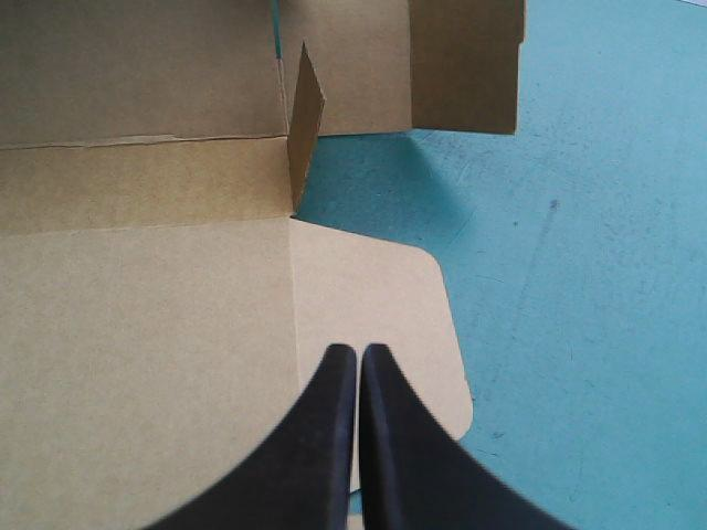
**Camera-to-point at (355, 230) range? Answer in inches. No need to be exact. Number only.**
15

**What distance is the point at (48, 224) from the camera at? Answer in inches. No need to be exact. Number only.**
15

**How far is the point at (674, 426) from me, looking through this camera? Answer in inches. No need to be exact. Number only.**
12

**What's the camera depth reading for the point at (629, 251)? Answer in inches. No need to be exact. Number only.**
15

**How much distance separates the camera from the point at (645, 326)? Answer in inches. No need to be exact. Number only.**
14

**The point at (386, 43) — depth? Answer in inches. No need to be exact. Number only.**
17

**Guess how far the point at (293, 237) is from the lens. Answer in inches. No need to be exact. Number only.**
15

